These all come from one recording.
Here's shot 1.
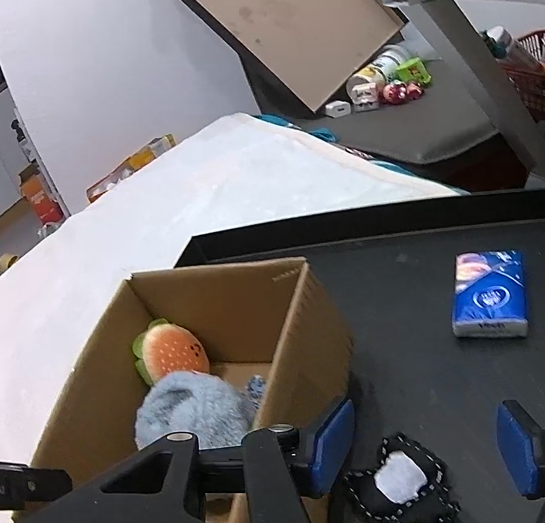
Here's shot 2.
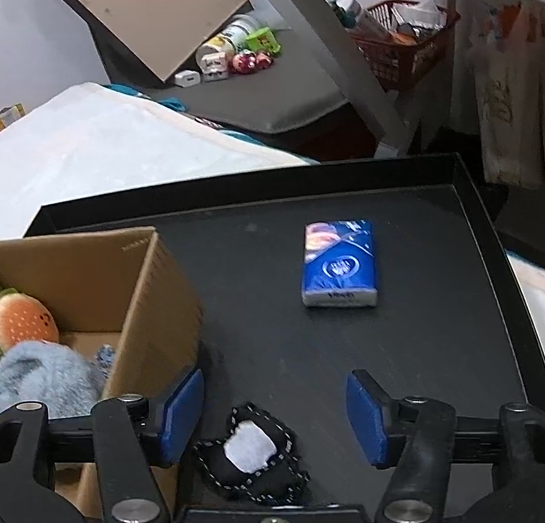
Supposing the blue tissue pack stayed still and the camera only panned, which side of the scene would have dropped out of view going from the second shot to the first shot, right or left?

Right.

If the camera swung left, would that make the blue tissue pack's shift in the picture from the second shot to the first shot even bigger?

Yes.

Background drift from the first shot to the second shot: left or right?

Left.

